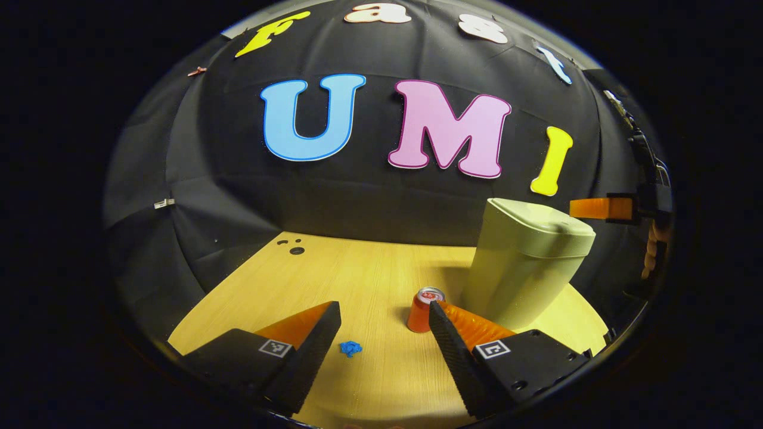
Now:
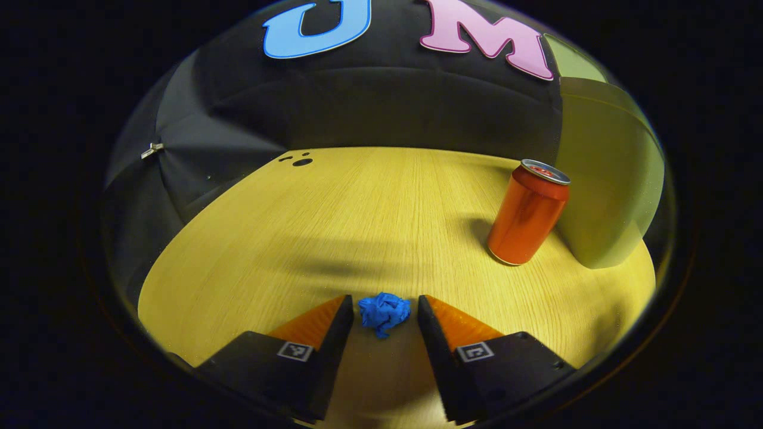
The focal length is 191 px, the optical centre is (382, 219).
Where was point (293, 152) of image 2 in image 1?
[288, 236]
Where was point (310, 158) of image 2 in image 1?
[302, 247]
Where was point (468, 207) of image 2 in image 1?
[403, 297]
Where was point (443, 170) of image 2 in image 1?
[394, 266]
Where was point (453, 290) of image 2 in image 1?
[382, 344]
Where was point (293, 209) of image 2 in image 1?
[297, 294]
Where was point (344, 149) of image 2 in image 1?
[327, 239]
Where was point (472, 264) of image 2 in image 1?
[394, 333]
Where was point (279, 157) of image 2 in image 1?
[277, 238]
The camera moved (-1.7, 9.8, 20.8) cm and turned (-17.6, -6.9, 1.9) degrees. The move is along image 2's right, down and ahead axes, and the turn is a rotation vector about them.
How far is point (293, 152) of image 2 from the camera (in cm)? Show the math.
Same point in image 1: (288, 236)
Lens distortion: too large to triangulate
Estimated depth ~ 53.3 cm
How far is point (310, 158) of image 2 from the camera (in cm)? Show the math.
Same point in image 1: (302, 247)
Lens distortion: too large to triangulate
Estimated depth ~ 46.3 cm
